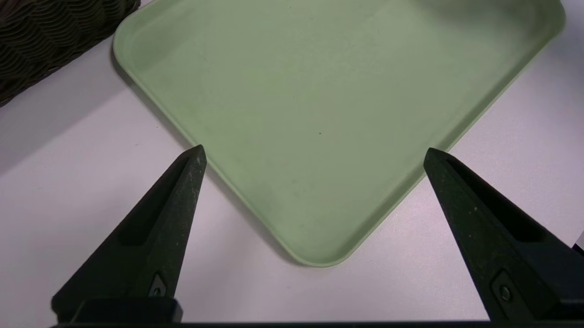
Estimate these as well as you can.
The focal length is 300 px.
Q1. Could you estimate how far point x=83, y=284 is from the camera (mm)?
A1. about 63 millimetres

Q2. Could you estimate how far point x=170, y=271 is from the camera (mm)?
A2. about 84 millimetres

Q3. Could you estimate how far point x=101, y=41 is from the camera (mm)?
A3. about 255 millimetres

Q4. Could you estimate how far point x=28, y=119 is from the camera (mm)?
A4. about 235 millimetres

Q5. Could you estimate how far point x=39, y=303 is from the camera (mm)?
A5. about 209 millimetres

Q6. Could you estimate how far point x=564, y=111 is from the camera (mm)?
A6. about 291 millimetres

